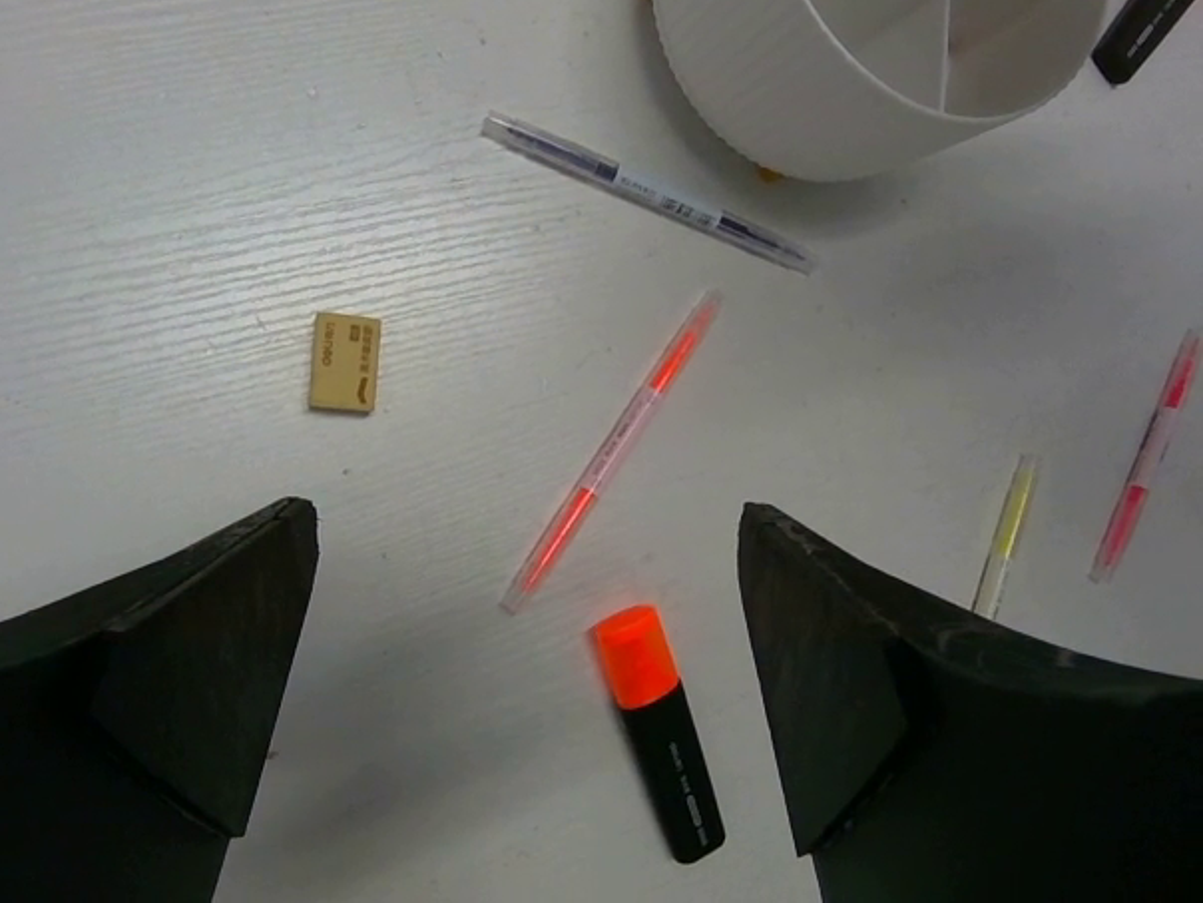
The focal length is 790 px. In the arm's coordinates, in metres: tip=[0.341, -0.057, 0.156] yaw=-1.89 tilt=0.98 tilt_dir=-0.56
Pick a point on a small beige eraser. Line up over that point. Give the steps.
Small beige eraser: pixel (347, 339)
Spot straight below the gripper: (402, 497)
Offset right in the image ≈ -0.022 m
Offset up in the image ≈ 0.054 m
Image right, in the arm's axes = (cos(yaw), sin(yaw)) = (cos(-1.89), sin(-1.89)) = (-0.314, -0.949)
Image up, in the arm's axes = (-sin(yaw), cos(yaw)) = (0.949, -0.314)
Move = offset right × image right + offset up × image up = -0.022 × (-0.314, -0.949) + 0.054 × (0.949, -0.314) = (0.058, 0.004) m
Target = tip + move = (0.341, -0.057) + (0.058, 0.004) = (0.399, -0.053) m
Length of the move = √(0.058² + 0.004²) = 0.058 m
Lined up already (within 0.02 m)? 0.058 ≥ 0.02, so no
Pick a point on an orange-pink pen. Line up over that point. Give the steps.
Orange-pink pen: pixel (558, 533)
Spot straight below the gripper: (402, 497)
Offset right in the image ≈ 0.059 m
Offset up in the image ≈ -0.014 m
Image right, in the arm's axes = (cos(yaw), sin(yaw)) = (cos(-1.89), sin(-1.89)) = (-0.314, -0.949)
Image up, in the arm's axes = (-sin(yaw), cos(yaw)) = (0.949, -0.314)
Move = offset right × image right + offset up × image up = 0.059 × (-0.314, -0.949) + (-0.014) × (0.949, -0.314) = (-0.032, -0.052) m
Target = tip + move = (0.341, -0.057) + (-0.032, -0.052) = (0.309, -0.109) m
Length of the move = √((-0.032)² + (-0.052)²) = 0.061 m
Lined up already (within 0.02 m)? 0.061 ≥ 0.02, so no
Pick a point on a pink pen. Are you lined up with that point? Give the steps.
Pink pen: pixel (1174, 395)
Spot straight below the gripper: (402, 497)
Offset right in the image ≈ 0.409 m
Offset up in the image ≈ 0.052 m
Image right, in the arm's axes = (cos(yaw), sin(yaw)) = (cos(-1.89), sin(-1.89)) = (-0.314, -0.949)
Image up, in the arm's axes = (-sin(yaw), cos(yaw)) = (0.949, -0.314)
Move = offset right × image right + offset up × image up = 0.409 × (-0.314, -0.949) + 0.052 × (0.949, -0.314) = (-0.079, -0.404) m
Target = tip + move = (0.341, -0.057) + (-0.079, -0.404) = (0.262, -0.461) m
Length of the move = √((-0.079)² + (-0.404)²) = 0.412 m
Lined up (within 0.02 m)? 0.412 ≥ 0.02, so no
